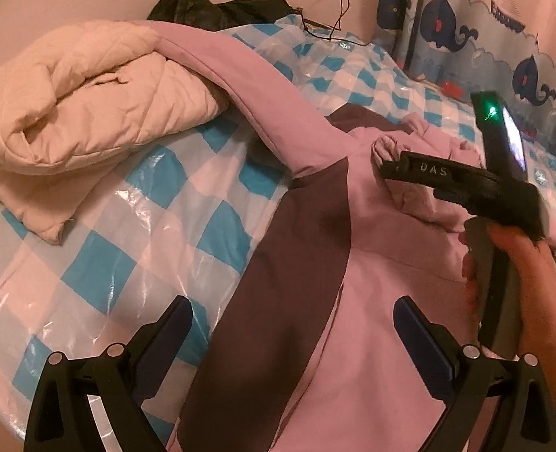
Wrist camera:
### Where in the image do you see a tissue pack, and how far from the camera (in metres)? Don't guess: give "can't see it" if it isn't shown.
can't see it

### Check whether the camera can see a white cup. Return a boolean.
false

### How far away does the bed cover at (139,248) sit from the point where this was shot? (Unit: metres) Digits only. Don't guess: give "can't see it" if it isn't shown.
0.193

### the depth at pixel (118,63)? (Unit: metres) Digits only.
0.183

